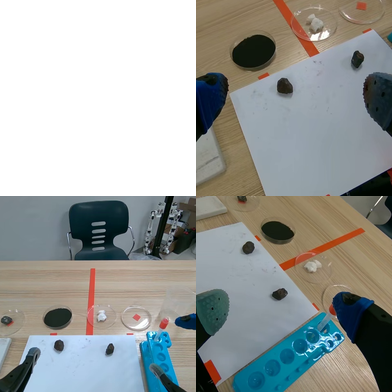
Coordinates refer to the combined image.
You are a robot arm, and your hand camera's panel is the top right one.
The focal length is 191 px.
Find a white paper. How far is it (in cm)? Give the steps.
Position in the image: (316, 133)
Edge pixels: (310, 58), (365, 181)
Apparent span = √((365 − 310)² + (181 − 58)²) = 135 px
Physical span ≈ 21.0 cm
Distance from the camera = focal length × physical span / apparent span = 191 × 21.0 / 135 = 29.7 cm
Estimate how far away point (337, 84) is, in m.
0.321
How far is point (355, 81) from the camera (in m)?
0.321
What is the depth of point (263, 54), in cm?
35.6
